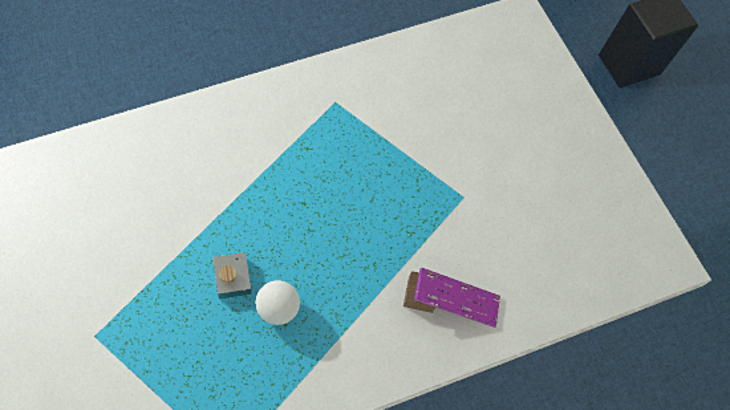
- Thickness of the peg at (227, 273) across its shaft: 26 millimeters
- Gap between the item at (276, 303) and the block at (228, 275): 16 millimeters
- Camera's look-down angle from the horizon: 63°
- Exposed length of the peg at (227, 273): 14 millimeters
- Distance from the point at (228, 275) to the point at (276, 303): 95 millimeters
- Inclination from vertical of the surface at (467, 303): 72°
